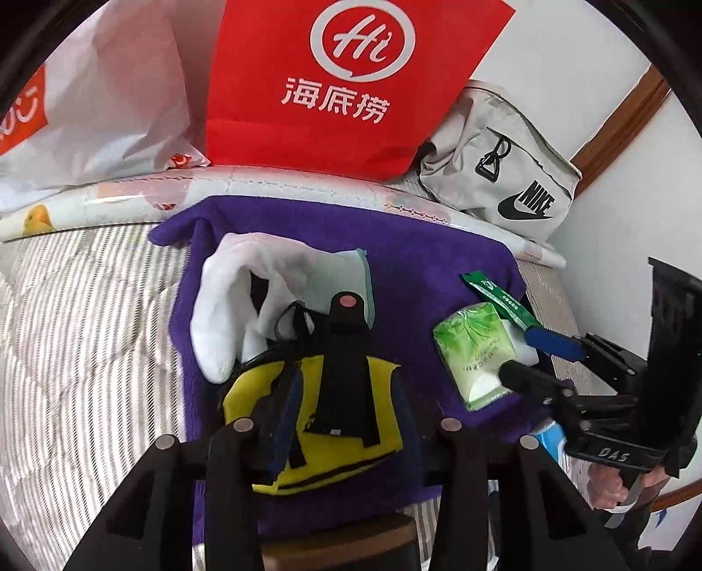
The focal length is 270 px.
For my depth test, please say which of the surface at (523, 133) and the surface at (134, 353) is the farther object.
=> The surface at (523, 133).
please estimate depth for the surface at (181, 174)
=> About 16.4 cm.
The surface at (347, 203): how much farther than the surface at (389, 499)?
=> About 8.5 cm.
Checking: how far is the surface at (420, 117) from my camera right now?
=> About 21.5 cm.
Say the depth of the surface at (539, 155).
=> About 26.0 cm.
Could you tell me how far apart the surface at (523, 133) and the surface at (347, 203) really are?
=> About 26.4 cm.
